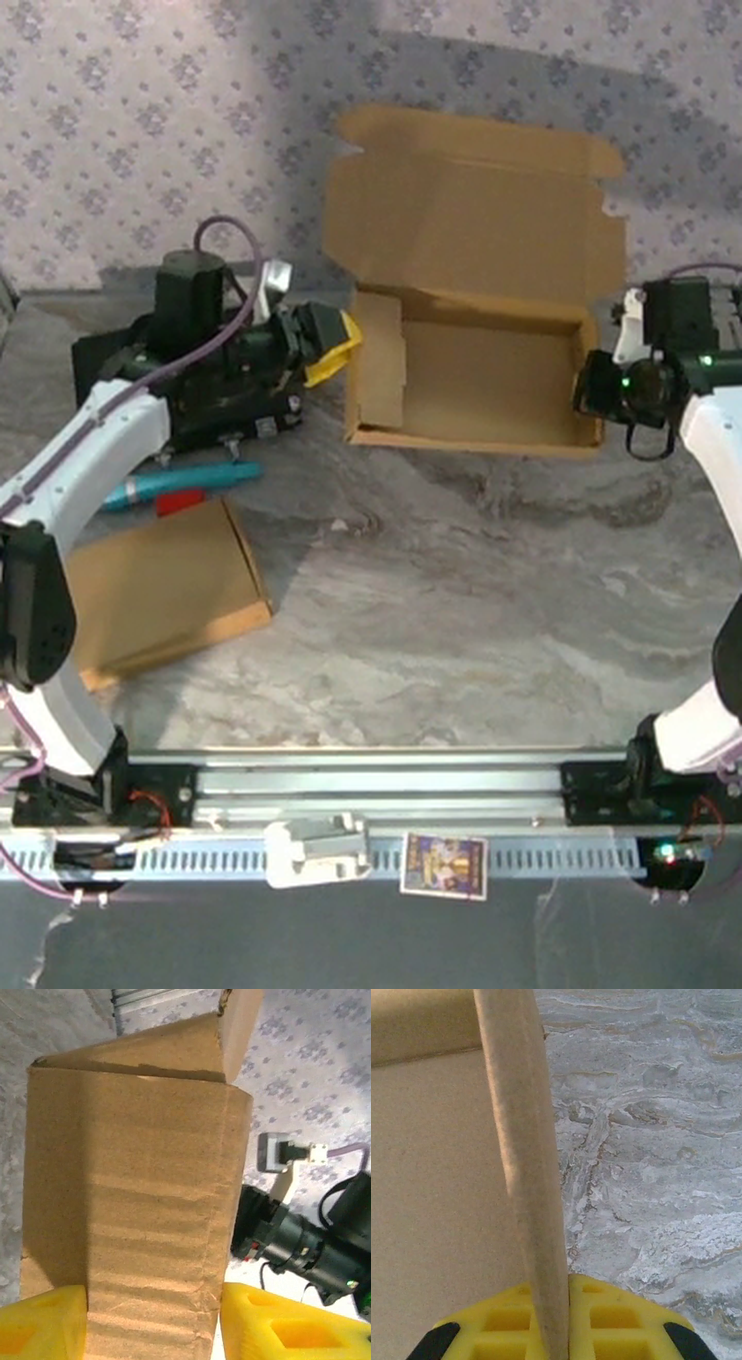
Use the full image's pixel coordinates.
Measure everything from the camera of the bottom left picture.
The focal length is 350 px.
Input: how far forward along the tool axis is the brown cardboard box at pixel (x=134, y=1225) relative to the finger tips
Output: About 10 mm
